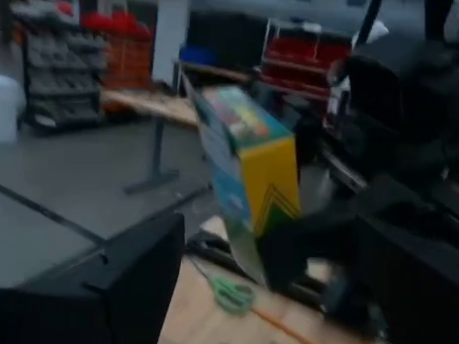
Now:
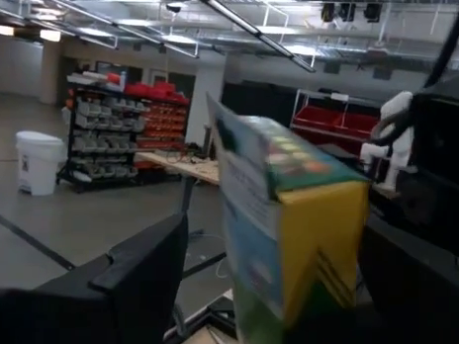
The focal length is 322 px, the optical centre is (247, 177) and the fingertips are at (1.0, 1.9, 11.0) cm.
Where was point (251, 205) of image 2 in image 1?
[222, 160]
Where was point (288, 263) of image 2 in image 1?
[251, 196]
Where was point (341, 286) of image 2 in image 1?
[290, 206]
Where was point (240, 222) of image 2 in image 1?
[218, 172]
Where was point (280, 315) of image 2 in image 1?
[251, 229]
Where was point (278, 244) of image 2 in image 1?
[243, 185]
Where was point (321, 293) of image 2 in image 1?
[277, 212]
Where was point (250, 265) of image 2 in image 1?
[229, 199]
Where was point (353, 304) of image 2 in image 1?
[300, 217]
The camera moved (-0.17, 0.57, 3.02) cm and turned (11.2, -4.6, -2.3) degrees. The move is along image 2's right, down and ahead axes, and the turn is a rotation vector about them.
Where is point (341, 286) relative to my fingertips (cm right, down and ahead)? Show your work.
Match in image 1: (290, 206)
Lens distortion: small
With the camera's turn undone = (290, 206) rotated by (-11.2, 4.6, 2.3) degrees = (316, 275)
Parallax in x = 316 - 341 = -25 px
Pixels from centre = 316 - 247 = 69 px
Depth = (focal length × move right - pixels from centre × move ahead) / parallax = (322 × (-0.17) - 69 × 3.02) / (-25) = (-54.74 - 208.38) / (-25) = -263.12 / (-25) = 10.5 cm
Right of the camera = (x - centre x) × depth / focal length = (341 - 247) × 10.5 / 322 = 3.1 cm
Down from the camera = (y - centre y) × depth / focal length = (286 - 177) × 10.5 / 322 = 3.6 cm
Offset = (right, down, depth) - fingertips = (3.1, 3.6, 10.5) - (1.0, 1.9, 11.0) = (2.1, 1.7, -0.5) cm
Is that point where the fingertips would close? maybe
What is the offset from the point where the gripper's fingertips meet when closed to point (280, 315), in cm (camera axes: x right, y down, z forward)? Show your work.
Match in image 1: (251, 229)
Lens distortion: small
With the camera's turn undone = (251, 229) rotated by (-11.2, 4.6, 2.3) degrees = (274, 298)
Parallax in y = 298 - 315 = -17 px
Pixels from centre = 298 - 177 = 121 px
Depth = (focal length × move down - pixels from centre × move ahead) / parallax = (322 × 0.57 - 121 × 3.02) / (-17) = (183.54 - 365.42) / (-17) = -181.88 / (-17) = 10.7 cm
Right of the camera = (x - centre x) × depth / focal length = (280 - 247) × 10.7 / 322 = 1.1 cm
Down from the camera = (y - centre y) × depth / focal length = (315 - 177) × 10.7 / 322 = 4.6 cm
Offset = (right, down, depth) - fingertips = (1.1, 4.6, 10.7) - (1.0, 1.9, 11.0) = (0.1, 2.7, -0.3) cm
Is that point where the fingertips would close? no
